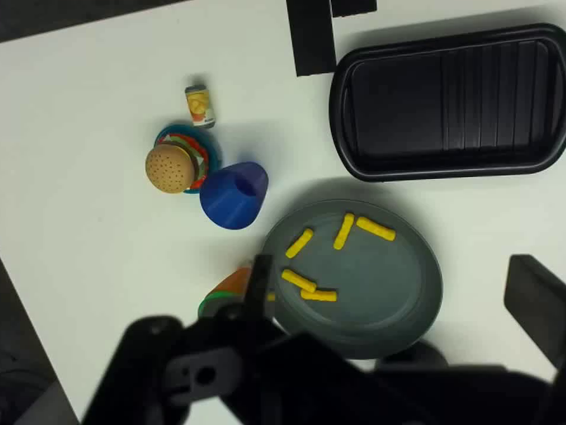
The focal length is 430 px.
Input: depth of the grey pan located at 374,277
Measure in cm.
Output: Roughly 59.4 cm.
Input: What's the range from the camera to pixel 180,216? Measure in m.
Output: I'd estimate 0.658 m.
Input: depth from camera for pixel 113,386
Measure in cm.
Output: Pixel 113,386 sits about 9.0 cm away.
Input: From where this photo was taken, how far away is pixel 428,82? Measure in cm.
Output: Its depth is about 48.1 cm.
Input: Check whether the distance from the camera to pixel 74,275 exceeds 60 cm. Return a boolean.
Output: True
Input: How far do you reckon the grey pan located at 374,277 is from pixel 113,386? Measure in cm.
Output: The distance is about 53.1 cm.
